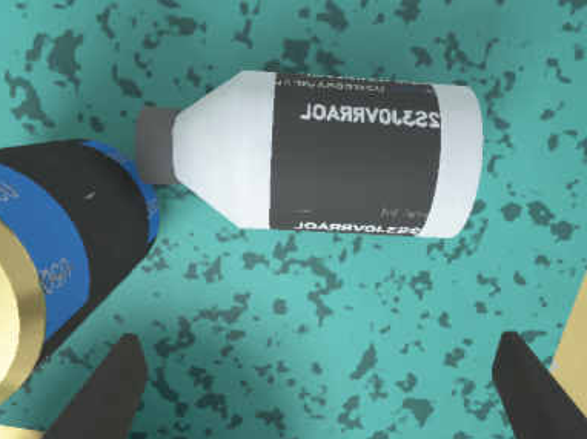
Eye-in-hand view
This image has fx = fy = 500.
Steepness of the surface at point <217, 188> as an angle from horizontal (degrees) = 45
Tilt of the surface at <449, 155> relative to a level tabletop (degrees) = 10
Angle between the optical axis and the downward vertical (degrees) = 12
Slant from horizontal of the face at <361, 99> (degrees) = 48
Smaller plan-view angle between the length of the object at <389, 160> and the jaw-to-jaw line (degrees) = 4
